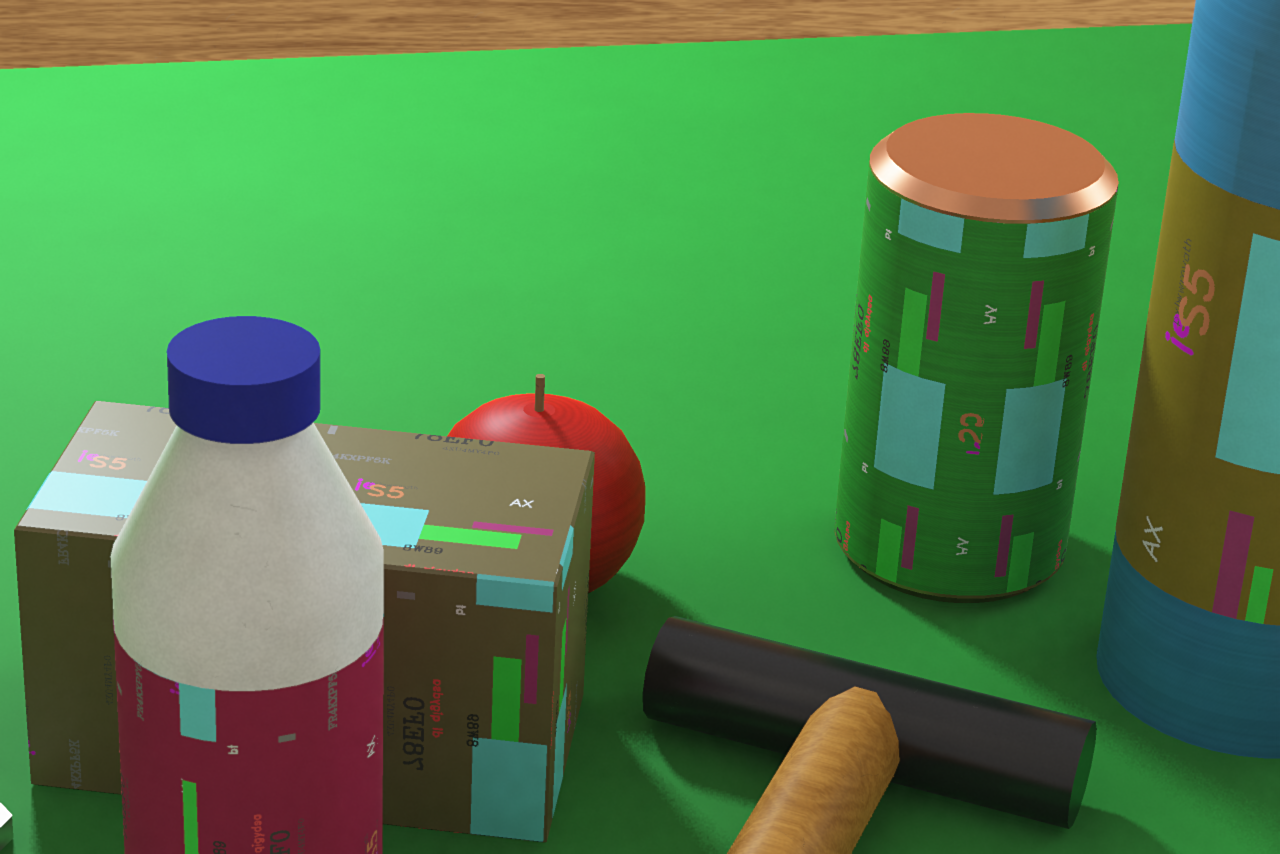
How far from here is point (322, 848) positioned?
581 mm

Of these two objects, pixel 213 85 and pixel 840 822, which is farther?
pixel 213 85

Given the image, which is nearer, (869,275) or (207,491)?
(207,491)

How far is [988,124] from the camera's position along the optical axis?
75.8cm

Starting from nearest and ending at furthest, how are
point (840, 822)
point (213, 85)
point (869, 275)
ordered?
1. point (840, 822)
2. point (869, 275)
3. point (213, 85)

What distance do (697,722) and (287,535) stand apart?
180 millimetres

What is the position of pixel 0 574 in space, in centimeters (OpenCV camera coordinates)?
(-17.4, 4.0, 76.1)

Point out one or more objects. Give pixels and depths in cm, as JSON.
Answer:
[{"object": "bottle", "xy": [248, 615], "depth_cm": 54.8}]

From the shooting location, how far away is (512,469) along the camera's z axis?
2.222ft

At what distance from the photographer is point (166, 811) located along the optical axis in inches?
22.63

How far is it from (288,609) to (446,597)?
0.090 meters

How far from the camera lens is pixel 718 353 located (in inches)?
35.41

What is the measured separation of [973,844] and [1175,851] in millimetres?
49

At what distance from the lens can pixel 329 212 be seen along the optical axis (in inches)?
38.61

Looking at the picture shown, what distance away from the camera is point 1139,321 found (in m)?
0.935

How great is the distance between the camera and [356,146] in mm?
1034

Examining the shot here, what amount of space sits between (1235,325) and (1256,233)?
0.025m

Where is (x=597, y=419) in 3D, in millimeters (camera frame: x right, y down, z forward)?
(-11, -2, 748)
